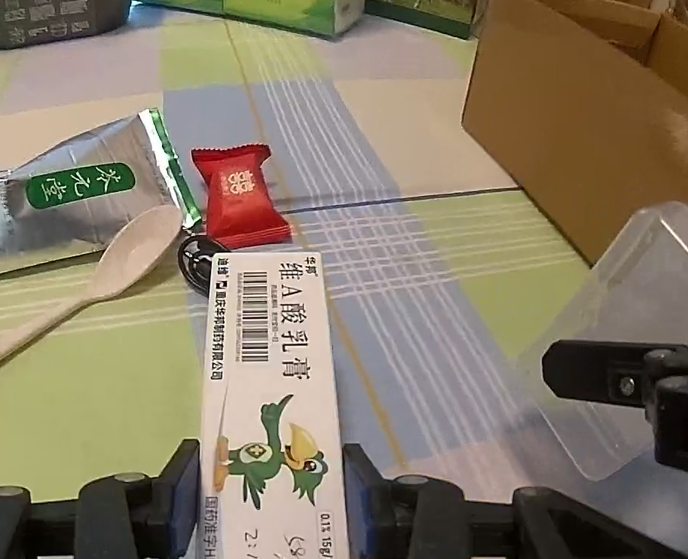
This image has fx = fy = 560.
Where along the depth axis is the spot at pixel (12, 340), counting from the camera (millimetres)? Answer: Roughly 231 millimetres.
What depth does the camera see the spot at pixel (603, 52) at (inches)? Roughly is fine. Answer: Roughly 11 inches.
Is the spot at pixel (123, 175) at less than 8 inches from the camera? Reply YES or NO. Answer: NO.
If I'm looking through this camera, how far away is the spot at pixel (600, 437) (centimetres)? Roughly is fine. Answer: Roughly 17 centimetres.
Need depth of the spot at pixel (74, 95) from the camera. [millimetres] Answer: Roughly 414 millimetres.
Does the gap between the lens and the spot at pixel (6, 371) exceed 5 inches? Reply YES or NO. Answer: YES.
